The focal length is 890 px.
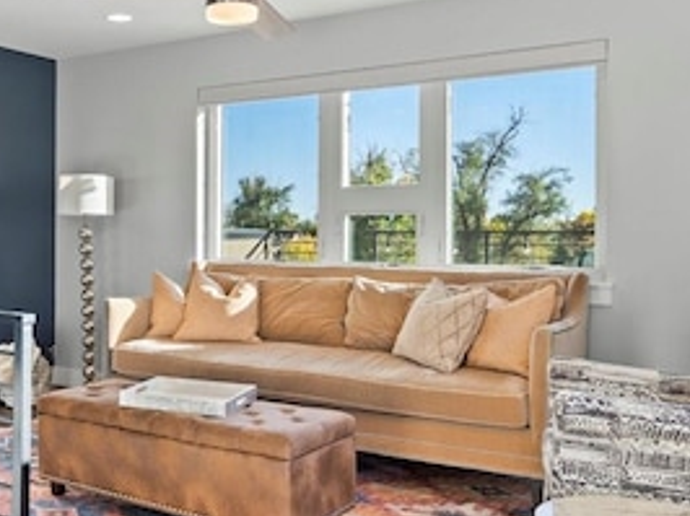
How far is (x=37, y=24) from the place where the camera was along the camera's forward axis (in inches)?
207

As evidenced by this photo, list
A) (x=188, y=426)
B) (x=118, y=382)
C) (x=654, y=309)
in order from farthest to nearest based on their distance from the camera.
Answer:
(x=654, y=309), (x=118, y=382), (x=188, y=426)

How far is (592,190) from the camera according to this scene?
4.98m

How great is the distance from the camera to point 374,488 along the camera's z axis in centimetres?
419

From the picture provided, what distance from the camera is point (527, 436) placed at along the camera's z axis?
3997 mm

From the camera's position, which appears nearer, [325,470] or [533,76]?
[325,470]

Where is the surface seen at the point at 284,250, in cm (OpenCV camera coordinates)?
(-41, -5, 578)

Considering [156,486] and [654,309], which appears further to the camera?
[654,309]

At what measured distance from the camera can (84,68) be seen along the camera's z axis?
6290 millimetres

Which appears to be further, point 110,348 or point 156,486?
point 110,348

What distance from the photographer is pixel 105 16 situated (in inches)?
203

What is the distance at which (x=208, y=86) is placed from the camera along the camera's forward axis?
587 centimetres

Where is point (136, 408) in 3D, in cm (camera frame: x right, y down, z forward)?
(-81, 59, 341)

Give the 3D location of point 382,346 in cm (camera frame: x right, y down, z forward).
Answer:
(17, 47, 494)

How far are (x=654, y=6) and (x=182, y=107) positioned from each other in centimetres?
286

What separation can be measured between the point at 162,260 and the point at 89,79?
1469 millimetres

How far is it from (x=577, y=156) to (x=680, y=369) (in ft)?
3.82

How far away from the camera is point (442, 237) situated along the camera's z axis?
530 centimetres

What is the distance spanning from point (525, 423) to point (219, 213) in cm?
273

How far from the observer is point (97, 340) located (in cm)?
611

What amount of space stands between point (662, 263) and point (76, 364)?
385cm

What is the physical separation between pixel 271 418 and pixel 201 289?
203 centimetres

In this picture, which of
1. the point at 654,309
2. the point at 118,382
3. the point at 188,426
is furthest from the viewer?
the point at 654,309
